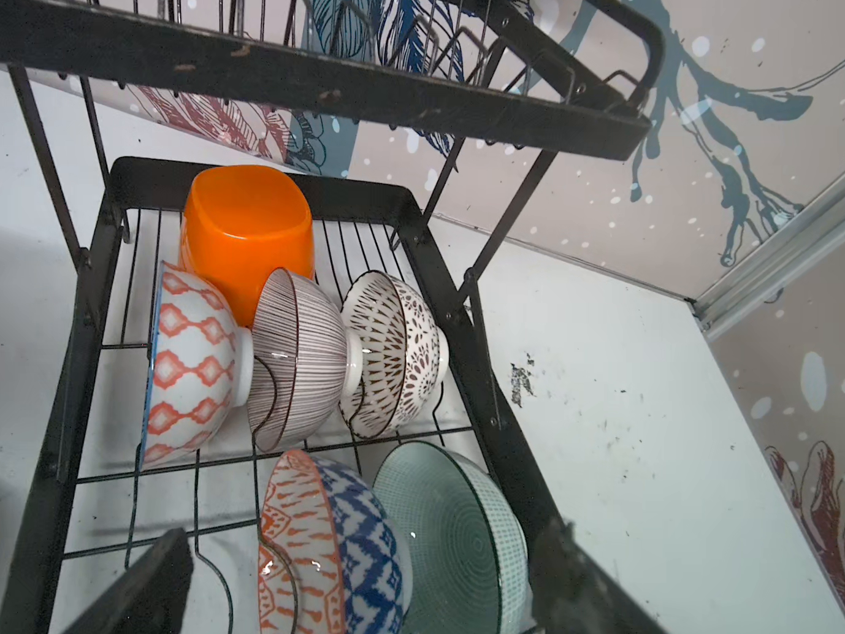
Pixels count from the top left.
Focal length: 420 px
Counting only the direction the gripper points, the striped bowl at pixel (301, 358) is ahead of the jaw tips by 13.2 centimetres.
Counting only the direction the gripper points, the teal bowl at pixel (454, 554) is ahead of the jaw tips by 8.4 centimetres.
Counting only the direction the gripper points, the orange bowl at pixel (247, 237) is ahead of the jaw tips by 21.9 centimetres.
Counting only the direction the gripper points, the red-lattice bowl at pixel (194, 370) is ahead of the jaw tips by 11.8 centimetres.
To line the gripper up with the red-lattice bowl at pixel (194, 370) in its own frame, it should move 8.6 centimetres left and 3.5 centimetres down.
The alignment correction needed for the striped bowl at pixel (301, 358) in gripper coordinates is 3.3 centimetres left and 3.7 centimetres down.
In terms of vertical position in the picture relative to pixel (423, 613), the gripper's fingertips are further up.
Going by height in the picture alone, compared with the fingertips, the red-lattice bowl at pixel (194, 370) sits higher.
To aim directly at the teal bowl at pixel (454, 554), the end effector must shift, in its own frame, down.
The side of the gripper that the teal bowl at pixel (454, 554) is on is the right.
